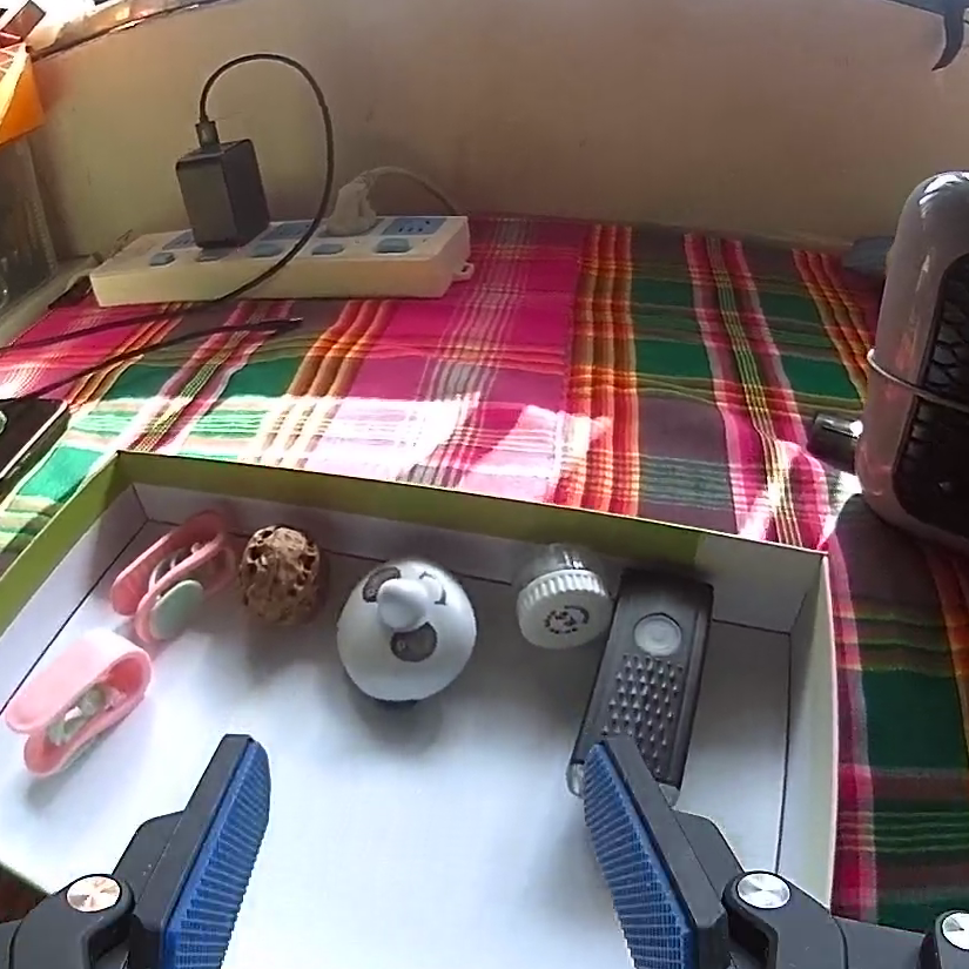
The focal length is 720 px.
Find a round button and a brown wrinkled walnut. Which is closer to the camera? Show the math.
Round button: at (657, 632), depth ≈ 17.9 cm
Brown wrinkled walnut: at (278, 573), depth ≈ 20.6 cm
Compare the depths: 17.9 < 20.6
Closer to the camera: round button
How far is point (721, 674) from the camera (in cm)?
19.2
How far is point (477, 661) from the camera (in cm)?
20.6
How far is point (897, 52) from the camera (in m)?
0.290
